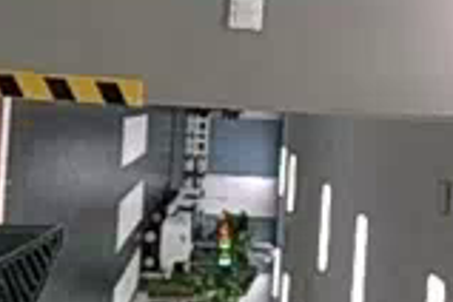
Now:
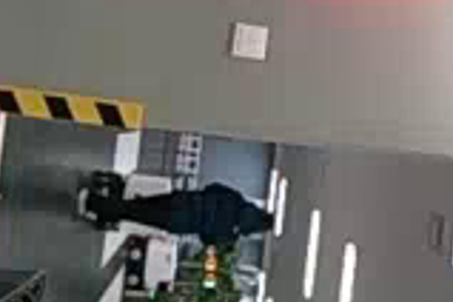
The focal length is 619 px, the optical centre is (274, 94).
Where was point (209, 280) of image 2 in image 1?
[224, 258]
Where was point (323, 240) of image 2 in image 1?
[335, 214]
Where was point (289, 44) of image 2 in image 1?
[285, 13]
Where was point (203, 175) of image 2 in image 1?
[213, 157]
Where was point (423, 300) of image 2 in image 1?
[434, 264]
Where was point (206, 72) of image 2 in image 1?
[204, 46]
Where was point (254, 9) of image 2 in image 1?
out of view
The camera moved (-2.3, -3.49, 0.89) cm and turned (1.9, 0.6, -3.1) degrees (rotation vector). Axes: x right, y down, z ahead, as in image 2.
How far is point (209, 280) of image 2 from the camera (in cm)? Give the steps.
In image 1: (224, 258)
Lens distortion: small
With the camera's turn undone = (224, 258) rotated by (-1.9, -0.6, 3.1) degrees = (208, 277)
Parallax in y = 277 − 280 = -3 px, too small to triangulate
Depth ≈ 952.4 cm
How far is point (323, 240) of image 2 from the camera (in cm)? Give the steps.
In image 1: (335, 214)
Lens distortion: small
With the camera's turn undone = (335, 214) rotated by (-1.9, -0.6, 3.1) degrees = (322, 238)
Parallax in y = 238 − 240 = -2 px, too small to triangulate
Depth ≈ 818.0 cm
